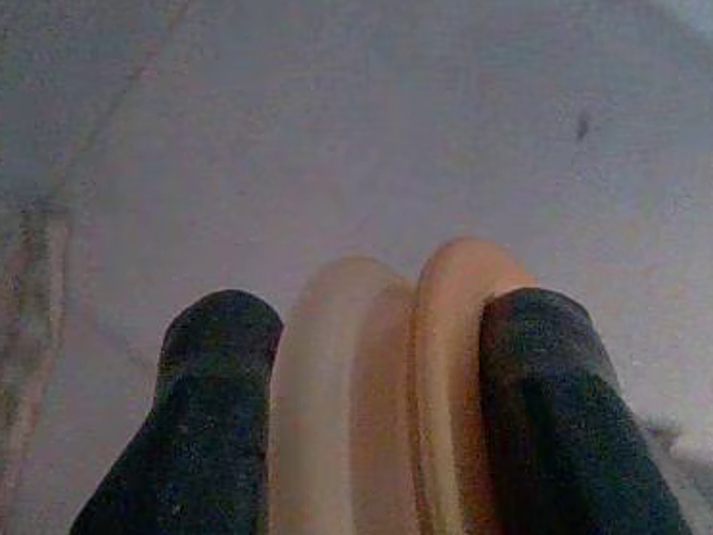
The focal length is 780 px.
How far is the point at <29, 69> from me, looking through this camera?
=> 670 mm
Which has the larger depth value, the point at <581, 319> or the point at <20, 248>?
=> The point at <20, 248>
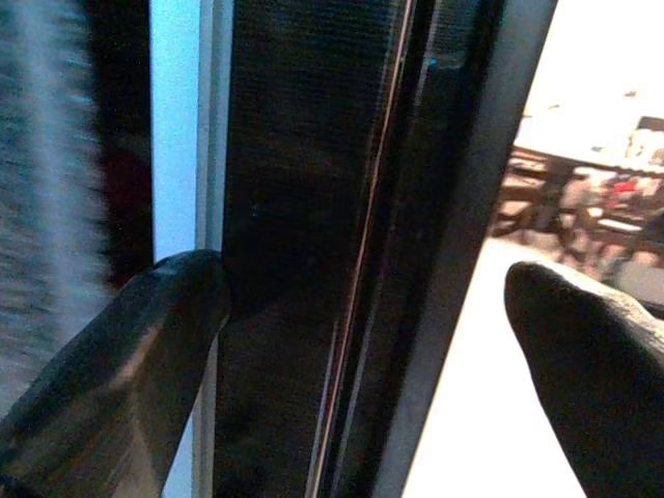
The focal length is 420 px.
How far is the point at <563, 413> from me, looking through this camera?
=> 78 mm
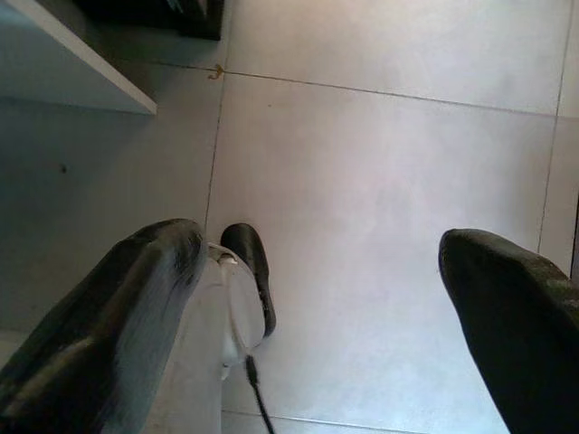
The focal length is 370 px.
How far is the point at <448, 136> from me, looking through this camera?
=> 643 mm
